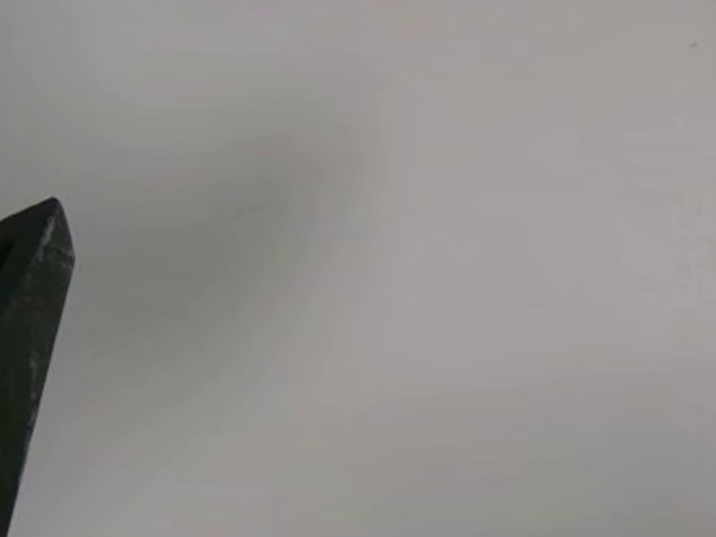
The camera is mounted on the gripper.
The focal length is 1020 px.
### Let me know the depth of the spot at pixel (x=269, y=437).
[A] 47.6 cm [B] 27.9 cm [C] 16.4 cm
[B] 27.9 cm

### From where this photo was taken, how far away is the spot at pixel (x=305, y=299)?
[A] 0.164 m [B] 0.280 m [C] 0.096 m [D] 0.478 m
[B] 0.280 m

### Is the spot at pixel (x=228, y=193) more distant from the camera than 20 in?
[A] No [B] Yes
[A] No

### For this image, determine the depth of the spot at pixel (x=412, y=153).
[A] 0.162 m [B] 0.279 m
[B] 0.279 m

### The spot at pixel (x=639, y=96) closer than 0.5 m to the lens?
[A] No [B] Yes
[B] Yes

